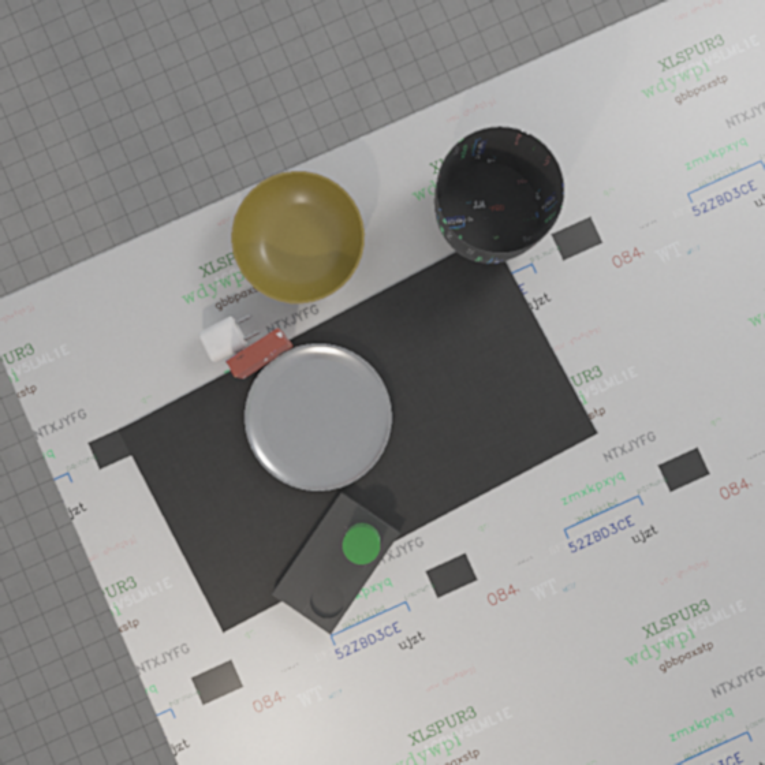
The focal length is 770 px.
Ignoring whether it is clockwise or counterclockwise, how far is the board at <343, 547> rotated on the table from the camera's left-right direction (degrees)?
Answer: about 56°
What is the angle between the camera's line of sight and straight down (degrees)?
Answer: about 2°
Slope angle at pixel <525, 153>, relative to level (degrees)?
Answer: about 85°
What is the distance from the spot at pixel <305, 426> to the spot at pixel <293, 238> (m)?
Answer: about 0.20 m
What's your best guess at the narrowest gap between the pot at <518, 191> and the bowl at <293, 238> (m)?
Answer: about 0.07 m
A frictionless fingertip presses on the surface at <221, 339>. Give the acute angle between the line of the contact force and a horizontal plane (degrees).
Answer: about 89°
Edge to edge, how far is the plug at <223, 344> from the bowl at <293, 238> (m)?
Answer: about 0.03 m
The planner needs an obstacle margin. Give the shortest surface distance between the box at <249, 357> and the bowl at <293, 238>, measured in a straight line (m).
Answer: about 0.03 m
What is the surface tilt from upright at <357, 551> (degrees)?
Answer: about 90°
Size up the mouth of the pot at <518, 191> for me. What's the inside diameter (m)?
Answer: about 0.12 m
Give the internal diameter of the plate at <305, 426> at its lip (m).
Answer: about 0.15 m
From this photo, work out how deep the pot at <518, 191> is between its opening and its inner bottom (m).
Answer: about 0.08 m
